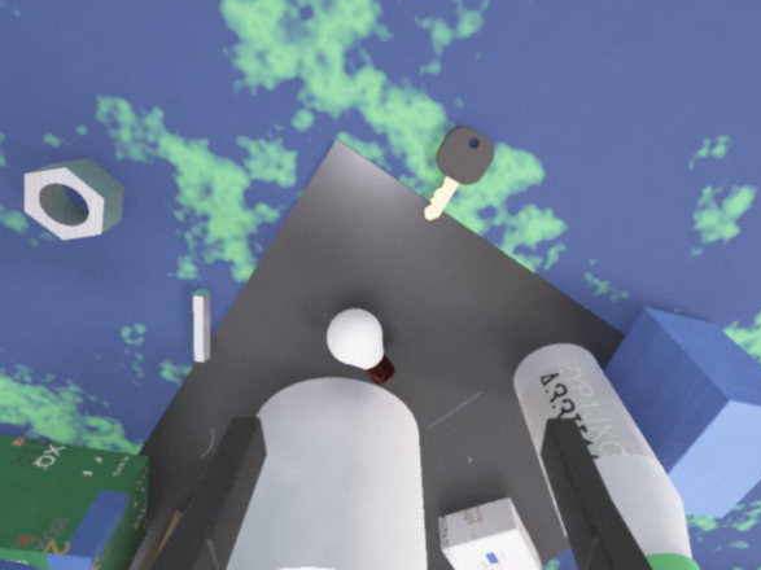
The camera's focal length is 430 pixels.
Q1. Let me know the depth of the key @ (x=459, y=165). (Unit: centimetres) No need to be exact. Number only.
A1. 16

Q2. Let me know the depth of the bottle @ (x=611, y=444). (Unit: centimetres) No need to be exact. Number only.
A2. 16

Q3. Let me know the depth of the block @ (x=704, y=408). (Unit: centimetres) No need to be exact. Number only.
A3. 16

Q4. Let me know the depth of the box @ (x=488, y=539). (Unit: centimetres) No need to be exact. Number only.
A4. 25

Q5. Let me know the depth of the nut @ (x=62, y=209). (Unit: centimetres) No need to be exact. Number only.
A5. 16

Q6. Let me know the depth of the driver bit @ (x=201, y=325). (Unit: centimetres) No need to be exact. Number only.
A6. 19

